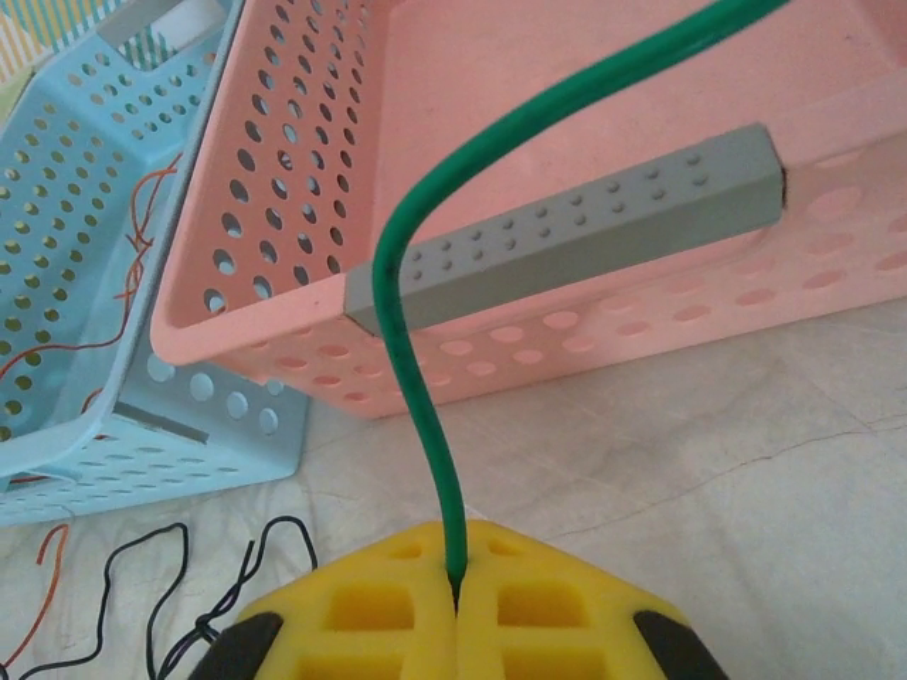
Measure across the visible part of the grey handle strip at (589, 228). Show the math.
Actual size ≈ 1.6 cm
Endpoints: (576, 189), (604, 273)
Size in the image = √((604 − 576)² + (273 − 189)²) = 89 px
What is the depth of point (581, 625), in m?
0.064
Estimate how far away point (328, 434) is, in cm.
21.2
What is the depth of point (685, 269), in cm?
11.8
